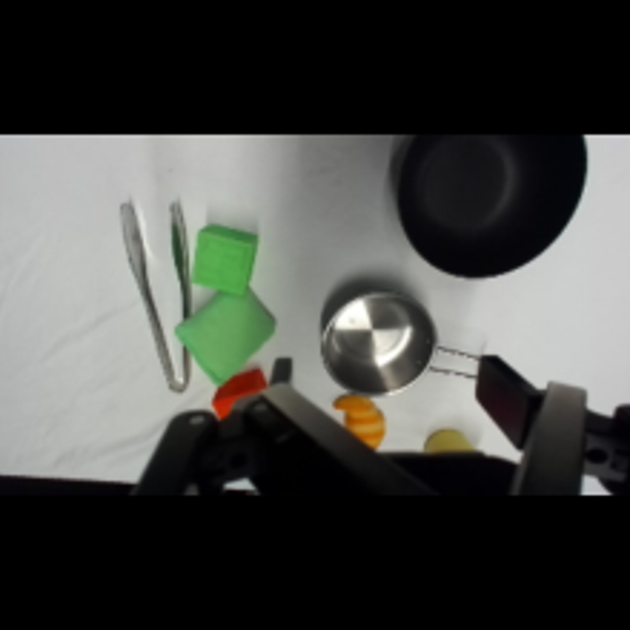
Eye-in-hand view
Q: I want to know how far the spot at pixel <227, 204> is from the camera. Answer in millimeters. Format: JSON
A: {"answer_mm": 384}
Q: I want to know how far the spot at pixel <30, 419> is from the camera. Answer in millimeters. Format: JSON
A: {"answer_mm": 473}
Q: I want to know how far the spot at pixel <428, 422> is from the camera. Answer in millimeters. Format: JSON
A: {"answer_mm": 491}
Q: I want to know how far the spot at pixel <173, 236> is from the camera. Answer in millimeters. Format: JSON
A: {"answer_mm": 387}
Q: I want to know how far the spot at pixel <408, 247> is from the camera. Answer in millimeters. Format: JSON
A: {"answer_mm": 405}
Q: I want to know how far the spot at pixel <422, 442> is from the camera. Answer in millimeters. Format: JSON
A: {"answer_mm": 502}
